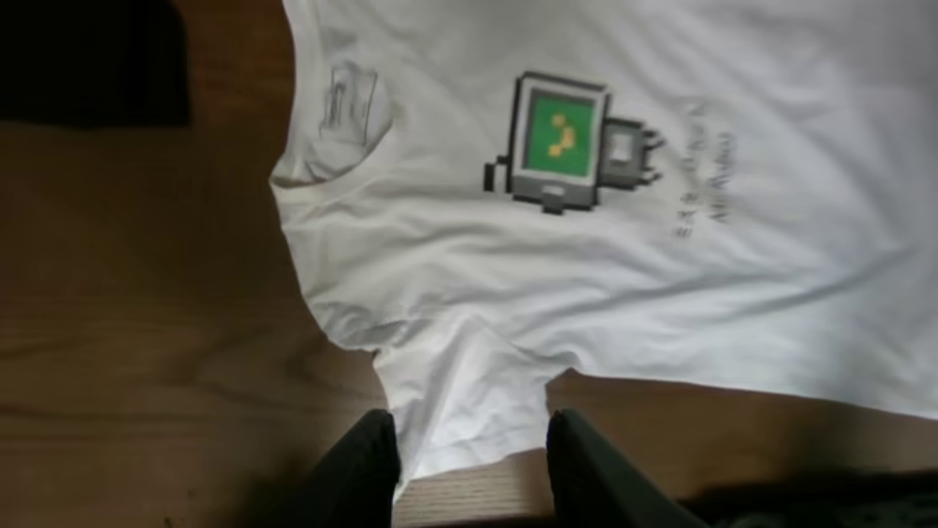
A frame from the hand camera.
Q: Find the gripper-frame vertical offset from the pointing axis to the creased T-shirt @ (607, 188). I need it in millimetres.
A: Shift 46 millimetres down.
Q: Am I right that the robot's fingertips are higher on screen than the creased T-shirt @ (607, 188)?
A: No.
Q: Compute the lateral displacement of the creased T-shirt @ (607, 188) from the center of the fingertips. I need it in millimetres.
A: That's 113 millimetres right.
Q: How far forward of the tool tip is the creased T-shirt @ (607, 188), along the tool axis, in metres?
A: That'd be 0.31 metres.
